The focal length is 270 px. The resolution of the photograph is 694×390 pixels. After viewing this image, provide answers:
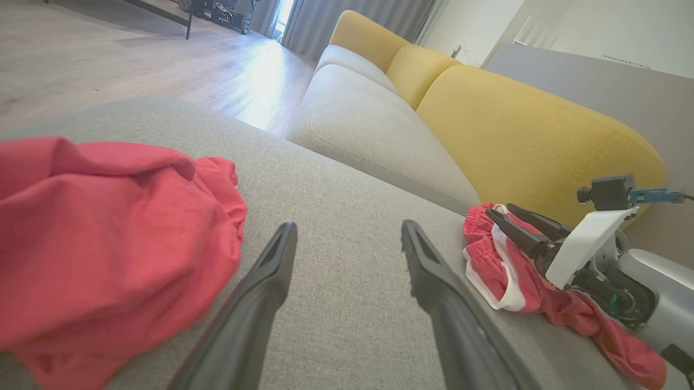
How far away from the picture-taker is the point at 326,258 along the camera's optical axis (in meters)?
0.240

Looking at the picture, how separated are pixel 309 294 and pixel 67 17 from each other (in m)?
2.015

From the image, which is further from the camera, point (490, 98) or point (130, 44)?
point (130, 44)

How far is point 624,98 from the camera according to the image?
0.830 m

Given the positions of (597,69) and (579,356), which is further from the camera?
(597,69)

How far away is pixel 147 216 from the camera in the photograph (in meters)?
0.116

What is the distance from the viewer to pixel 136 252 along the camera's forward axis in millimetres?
100

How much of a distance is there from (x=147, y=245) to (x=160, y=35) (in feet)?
7.081

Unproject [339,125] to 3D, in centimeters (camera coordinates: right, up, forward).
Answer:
(-1.8, 19.8, 63.9)

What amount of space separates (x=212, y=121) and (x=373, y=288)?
1.017ft

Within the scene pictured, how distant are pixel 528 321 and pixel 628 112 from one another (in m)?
0.969

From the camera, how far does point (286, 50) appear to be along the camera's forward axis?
10.042 feet

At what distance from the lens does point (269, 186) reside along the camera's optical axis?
0.945 ft

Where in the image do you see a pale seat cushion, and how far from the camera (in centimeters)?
(369, 119), 74.9 centimeters

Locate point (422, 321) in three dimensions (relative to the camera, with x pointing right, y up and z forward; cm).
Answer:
(6.6, -10.1, 23.2)

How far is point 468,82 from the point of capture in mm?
1171

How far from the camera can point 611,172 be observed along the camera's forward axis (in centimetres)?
58.1

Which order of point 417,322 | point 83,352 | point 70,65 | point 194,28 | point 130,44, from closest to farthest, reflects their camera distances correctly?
1. point 83,352
2. point 417,322
3. point 70,65
4. point 130,44
5. point 194,28
